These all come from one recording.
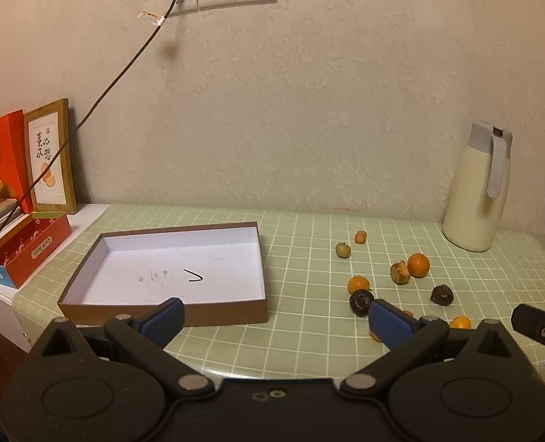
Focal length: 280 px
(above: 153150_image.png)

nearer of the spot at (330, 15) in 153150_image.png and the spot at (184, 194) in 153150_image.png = The spot at (330, 15) in 153150_image.png.
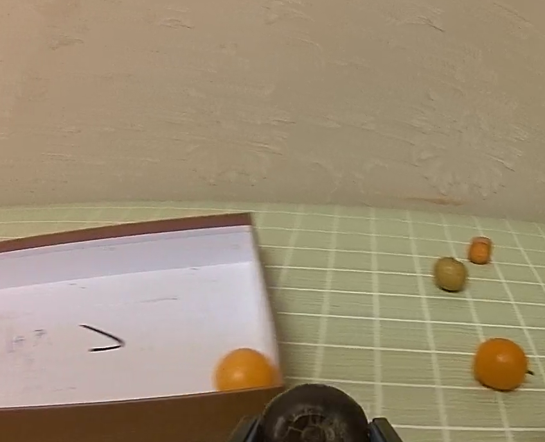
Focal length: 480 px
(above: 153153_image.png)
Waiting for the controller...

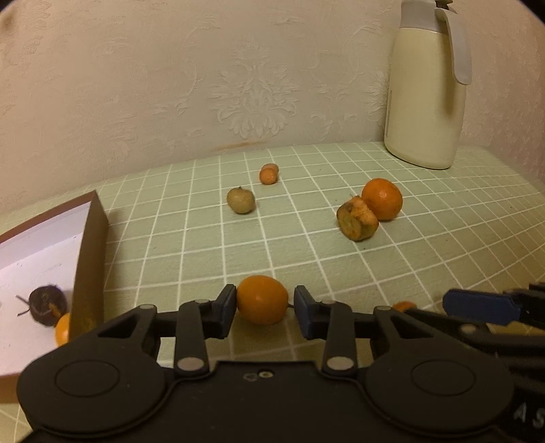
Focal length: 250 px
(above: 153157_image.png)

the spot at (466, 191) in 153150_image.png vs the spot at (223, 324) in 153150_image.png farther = The spot at (466, 191) in 153150_image.png.
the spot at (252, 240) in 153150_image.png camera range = 54 centimetres.
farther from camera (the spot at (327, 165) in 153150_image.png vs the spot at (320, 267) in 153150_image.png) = The spot at (327, 165) in 153150_image.png.
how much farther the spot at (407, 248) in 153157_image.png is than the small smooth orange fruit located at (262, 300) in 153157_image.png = 7 centimetres.
